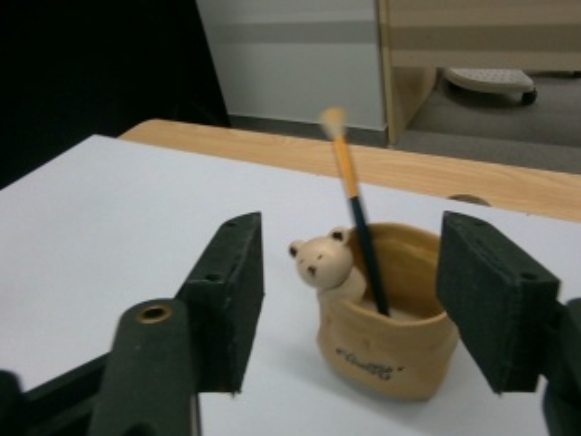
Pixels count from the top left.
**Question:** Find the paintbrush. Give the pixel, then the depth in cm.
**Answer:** (362, 226), 21.2 centimetres

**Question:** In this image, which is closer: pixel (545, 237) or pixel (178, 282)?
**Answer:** Pixel (545, 237)

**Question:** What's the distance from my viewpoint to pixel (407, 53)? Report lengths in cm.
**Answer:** 133.4 centimetres

